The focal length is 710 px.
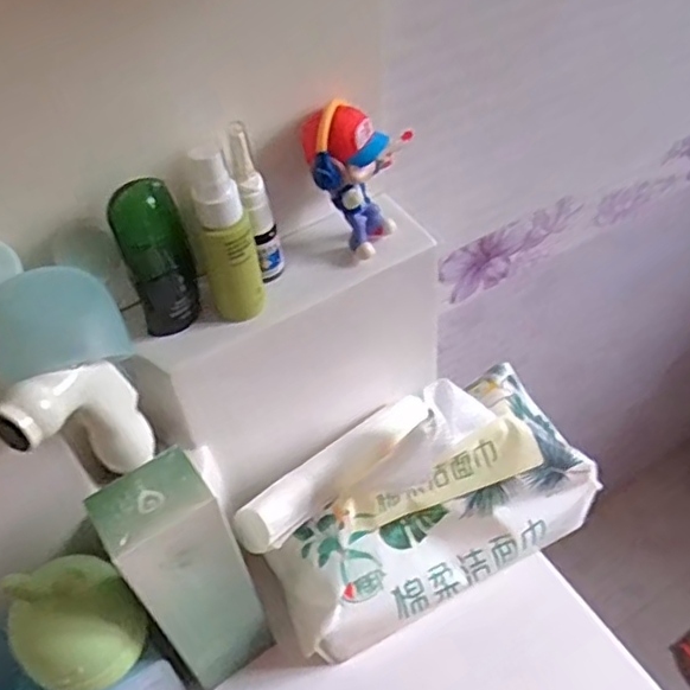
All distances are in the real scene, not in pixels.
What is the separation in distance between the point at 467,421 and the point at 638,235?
42.4 centimetres

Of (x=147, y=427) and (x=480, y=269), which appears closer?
(x=147, y=427)

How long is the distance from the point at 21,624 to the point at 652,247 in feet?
2.443

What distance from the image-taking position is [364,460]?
45.3 cm

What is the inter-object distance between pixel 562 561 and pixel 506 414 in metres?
0.876

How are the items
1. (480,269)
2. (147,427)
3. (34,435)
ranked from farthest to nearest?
(480,269) → (147,427) → (34,435)

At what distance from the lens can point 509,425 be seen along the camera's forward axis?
461mm

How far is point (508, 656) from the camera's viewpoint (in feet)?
1.596

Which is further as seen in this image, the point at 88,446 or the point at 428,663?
the point at 428,663

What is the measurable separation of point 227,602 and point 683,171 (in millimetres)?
604

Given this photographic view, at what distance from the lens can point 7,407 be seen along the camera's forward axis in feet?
0.977

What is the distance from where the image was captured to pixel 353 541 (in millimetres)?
454

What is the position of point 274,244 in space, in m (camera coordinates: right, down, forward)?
(-0.040, -0.057, 0.403)

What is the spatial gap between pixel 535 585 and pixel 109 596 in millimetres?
290

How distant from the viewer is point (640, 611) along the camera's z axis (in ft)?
4.036

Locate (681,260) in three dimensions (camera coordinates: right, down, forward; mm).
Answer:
(424, -107, 898)

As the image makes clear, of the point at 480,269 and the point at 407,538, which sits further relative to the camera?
the point at 480,269

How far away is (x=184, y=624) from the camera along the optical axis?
15.27 inches

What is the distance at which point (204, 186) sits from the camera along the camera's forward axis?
338 mm

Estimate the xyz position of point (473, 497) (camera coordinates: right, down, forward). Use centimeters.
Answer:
(8.2, 9.8, 45.6)

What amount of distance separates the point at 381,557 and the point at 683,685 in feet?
3.340

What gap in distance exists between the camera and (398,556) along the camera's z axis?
45.4 centimetres

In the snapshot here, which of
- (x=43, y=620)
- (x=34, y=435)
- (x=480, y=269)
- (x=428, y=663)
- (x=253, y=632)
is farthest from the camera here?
(x=480, y=269)
